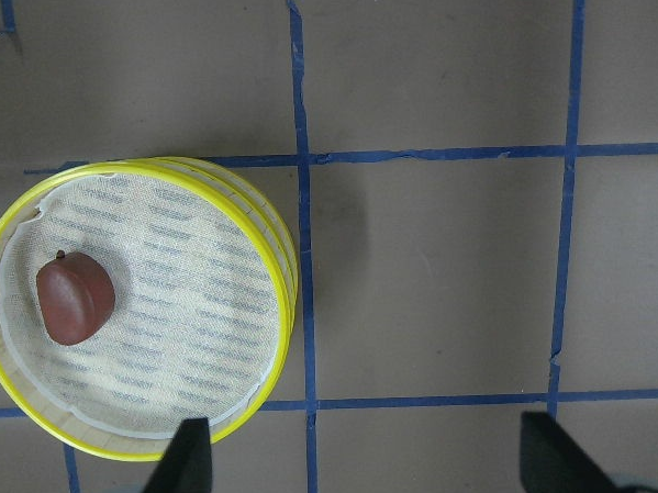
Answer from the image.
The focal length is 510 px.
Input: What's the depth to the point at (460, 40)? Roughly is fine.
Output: It's roughly 43cm from the lens.
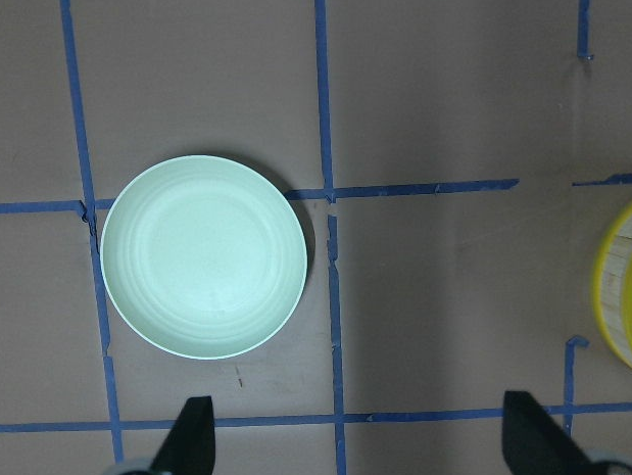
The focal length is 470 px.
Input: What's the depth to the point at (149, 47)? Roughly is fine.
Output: It's roughly 45cm from the lens.
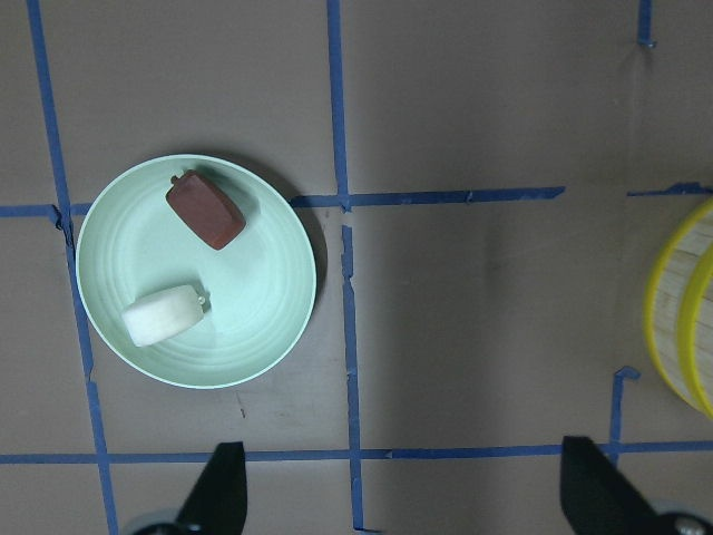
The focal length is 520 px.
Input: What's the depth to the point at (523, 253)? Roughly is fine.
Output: It's roughly 45cm from the lens.
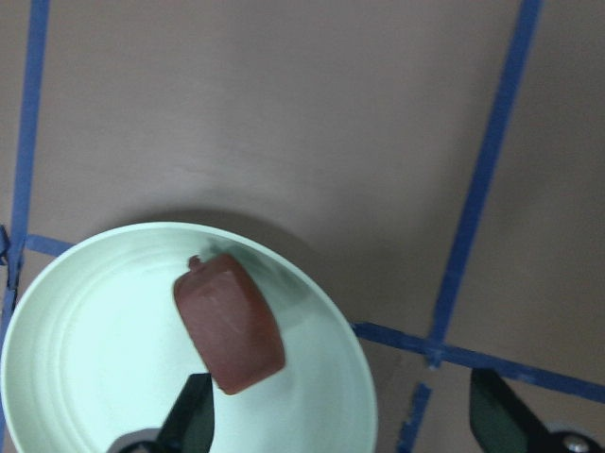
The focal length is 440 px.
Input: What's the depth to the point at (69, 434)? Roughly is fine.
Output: It's roughly 24cm from the lens.
